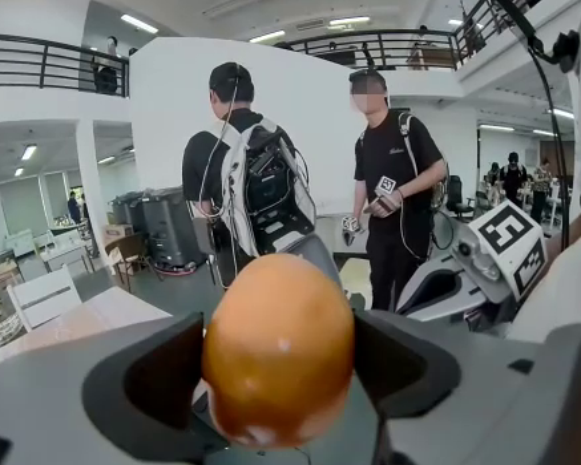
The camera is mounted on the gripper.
### How far into the scene is point (x=176, y=118), counting from the camera?
7.8 feet

### How far into the scene is the orange located at (x=278, y=347), counting from the camera?
0.2 feet

### How far into the scene is point (x=273, y=37), counting from the camera?
15.3 feet

### How far into the scene is point (x=208, y=269), counting from the camera?
8.0 feet

### How far into the scene is point (x=148, y=172), counting from the camera?
9.1 feet

### How far into the scene is point (x=210, y=65), counting from the camera?
6.6 feet

### How far from point (x=273, y=37) is point (x=96, y=235)?
23.3 feet

